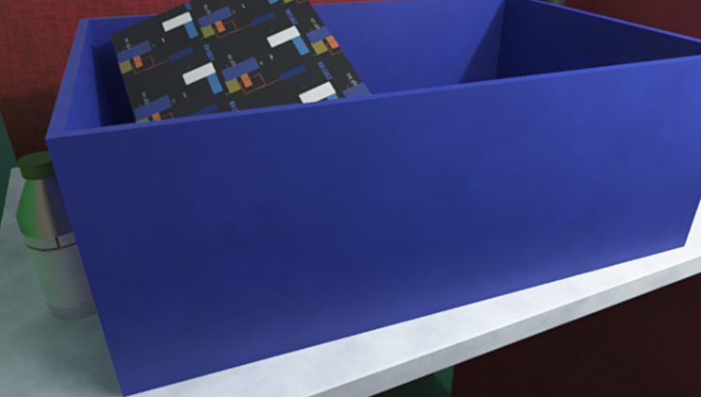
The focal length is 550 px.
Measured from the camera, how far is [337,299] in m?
0.47

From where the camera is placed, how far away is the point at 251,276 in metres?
0.43

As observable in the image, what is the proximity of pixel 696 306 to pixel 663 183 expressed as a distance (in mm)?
337

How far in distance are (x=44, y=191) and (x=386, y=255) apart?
29.4cm

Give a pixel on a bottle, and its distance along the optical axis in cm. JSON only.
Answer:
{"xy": [52, 240], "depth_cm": 47.9}

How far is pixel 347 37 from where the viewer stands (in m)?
0.78

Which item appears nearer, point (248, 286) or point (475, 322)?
point (248, 286)

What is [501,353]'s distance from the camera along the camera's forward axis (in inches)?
50.06

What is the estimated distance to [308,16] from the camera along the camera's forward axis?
574mm

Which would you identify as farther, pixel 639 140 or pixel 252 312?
pixel 639 140

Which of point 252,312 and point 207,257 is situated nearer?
point 207,257

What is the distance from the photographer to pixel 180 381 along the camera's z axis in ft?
1.48

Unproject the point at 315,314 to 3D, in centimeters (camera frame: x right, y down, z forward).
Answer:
(-3.0, 9.9, 46.9)

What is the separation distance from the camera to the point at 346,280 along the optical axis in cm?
46.4

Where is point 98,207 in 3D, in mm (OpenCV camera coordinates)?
(-165, 6, 362)

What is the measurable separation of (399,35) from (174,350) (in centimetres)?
55.5

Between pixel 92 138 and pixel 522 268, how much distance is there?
396 millimetres

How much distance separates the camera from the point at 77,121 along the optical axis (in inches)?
16.13
